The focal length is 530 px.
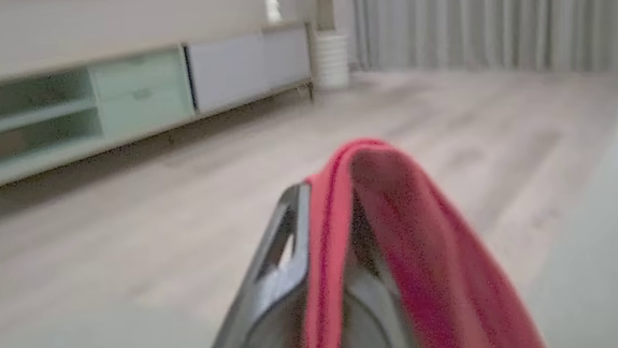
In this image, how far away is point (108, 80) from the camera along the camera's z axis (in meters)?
2.06

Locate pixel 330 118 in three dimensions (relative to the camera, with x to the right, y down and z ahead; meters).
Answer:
(0.112, -0.285, 2.726)

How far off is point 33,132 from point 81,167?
27.7 cm

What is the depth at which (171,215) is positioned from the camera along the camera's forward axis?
1.75 m

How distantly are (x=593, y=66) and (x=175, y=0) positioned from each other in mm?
2469

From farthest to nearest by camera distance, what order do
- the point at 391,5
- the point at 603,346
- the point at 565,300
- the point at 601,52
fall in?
the point at 391,5, the point at 601,52, the point at 565,300, the point at 603,346

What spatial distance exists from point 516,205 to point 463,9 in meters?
2.36

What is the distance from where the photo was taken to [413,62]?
150.33 inches

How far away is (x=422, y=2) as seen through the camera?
3652 millimetres

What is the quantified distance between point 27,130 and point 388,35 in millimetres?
2581

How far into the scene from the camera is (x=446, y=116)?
99.45 inches

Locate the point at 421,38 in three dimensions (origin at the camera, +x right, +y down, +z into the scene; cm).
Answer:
(80.2, -96.4, 372.5)

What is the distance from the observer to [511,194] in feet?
5.25

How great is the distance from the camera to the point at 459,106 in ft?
8.72

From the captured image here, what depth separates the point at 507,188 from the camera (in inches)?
64.93

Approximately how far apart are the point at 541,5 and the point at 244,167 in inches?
89.25

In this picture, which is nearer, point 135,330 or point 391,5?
point 135,330

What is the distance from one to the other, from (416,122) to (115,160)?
1393 millimetres

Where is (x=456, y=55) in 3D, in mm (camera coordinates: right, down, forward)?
(1018, -820, 3628)

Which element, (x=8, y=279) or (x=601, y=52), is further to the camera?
(x=601, y=52)

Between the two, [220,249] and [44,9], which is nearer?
[220,249]

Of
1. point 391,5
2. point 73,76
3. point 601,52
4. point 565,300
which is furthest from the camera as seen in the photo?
point 391,5

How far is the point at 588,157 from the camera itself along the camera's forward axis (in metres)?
1.82
